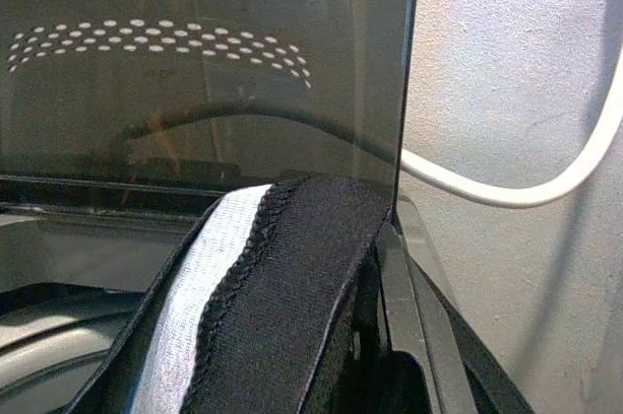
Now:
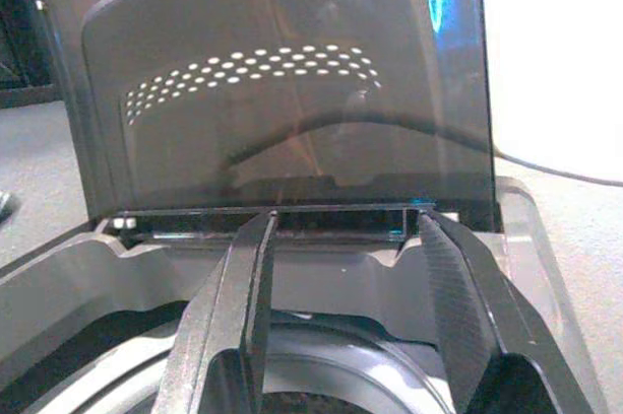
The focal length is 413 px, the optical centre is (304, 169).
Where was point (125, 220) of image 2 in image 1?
out of view
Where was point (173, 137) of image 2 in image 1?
[65, 98]
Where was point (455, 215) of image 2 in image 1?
hidden
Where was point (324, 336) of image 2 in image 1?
hidden
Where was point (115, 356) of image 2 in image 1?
out of view
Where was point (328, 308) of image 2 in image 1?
hidden
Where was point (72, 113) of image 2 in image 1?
out of view
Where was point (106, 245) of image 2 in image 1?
out of view
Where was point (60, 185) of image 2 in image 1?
out of view
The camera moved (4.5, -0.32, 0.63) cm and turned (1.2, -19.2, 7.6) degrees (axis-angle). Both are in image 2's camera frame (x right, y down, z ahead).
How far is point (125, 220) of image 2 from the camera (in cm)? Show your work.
In image 1: out of view, so can't triangulate
Depth ≈ 44.3 cm
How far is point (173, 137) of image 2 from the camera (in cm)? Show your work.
In image 1: (65, 98)
Lens distortion: small
Corrected for the turn = (65, 98) rotated by (-1.2, 19.2, -7.6) degrees = (219, 135)
Disparity in x = 219 - 173 = 46 px
Pixels from centre = 219 - 304 = -85 px
Depth = (focal length × move right - pixels from centre × move ahead) / disparity = (413 × 4.5 - (-85) × 0.63) / 46 = (1858.5 - (-53.55)) / 46 = 1912.05 / 46 = 41.6 cm
